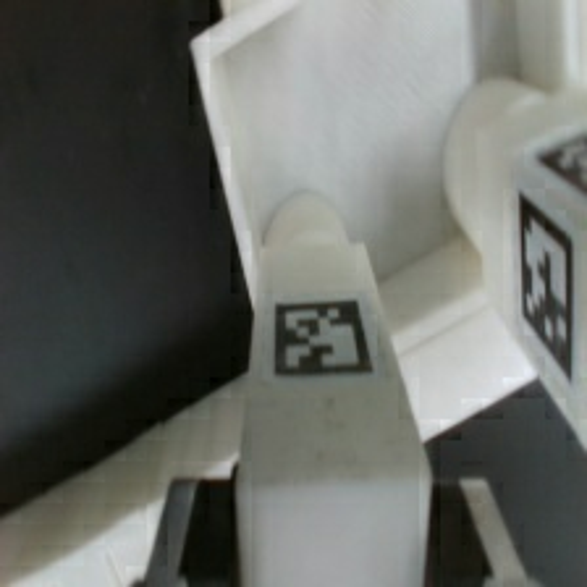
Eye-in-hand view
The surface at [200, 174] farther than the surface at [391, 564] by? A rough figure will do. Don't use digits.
Seventy-eight millimetres.
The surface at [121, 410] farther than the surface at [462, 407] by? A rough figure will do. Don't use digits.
Twenty-four millimetres.
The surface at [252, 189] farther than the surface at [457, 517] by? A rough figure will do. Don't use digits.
Sixty-seven millimetres.
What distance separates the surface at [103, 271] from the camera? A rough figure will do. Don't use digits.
One hundred forty-eight millimetres.
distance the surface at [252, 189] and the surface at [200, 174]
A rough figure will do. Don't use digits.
Eighteen millimetres.
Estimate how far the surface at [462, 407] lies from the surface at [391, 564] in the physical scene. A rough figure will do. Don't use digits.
Eighty-one millimetres.
